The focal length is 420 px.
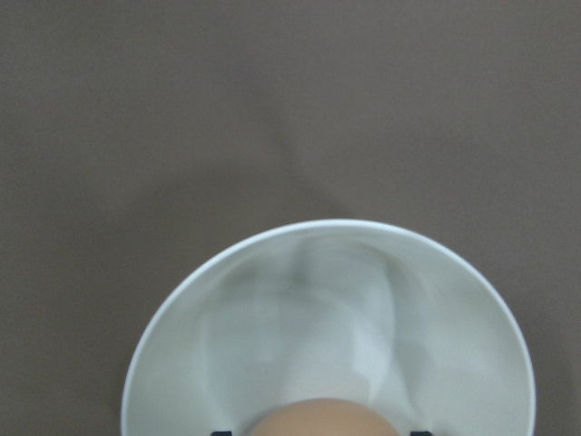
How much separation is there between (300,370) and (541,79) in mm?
141

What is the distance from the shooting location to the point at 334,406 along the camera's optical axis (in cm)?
15.8

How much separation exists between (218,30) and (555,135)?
13.1 centimetres

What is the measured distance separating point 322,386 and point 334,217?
0.065 metres

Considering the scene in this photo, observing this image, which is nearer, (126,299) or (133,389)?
(133,389)

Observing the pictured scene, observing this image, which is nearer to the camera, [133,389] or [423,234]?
[133,389]

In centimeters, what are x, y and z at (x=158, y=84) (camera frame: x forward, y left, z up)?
(14.9, 4.7, 4.8)

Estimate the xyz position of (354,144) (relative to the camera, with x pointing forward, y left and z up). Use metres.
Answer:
(0.155, -0.023, 0.028)

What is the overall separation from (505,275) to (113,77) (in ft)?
0.535

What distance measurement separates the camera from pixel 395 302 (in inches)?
6.10

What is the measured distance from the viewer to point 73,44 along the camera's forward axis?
0.145 m

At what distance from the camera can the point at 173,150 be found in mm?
152

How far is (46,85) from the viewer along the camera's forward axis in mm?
147

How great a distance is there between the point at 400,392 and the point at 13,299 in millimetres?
148

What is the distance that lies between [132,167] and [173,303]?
0.167ft

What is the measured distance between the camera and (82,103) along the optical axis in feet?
0.486

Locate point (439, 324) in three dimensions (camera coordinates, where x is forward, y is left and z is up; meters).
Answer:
(0.151, -0.053, -0.037)

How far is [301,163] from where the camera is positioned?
15.5 cm

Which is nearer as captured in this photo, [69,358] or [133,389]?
[133,389]

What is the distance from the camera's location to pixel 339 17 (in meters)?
0.150

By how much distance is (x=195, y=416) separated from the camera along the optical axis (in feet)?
0.495
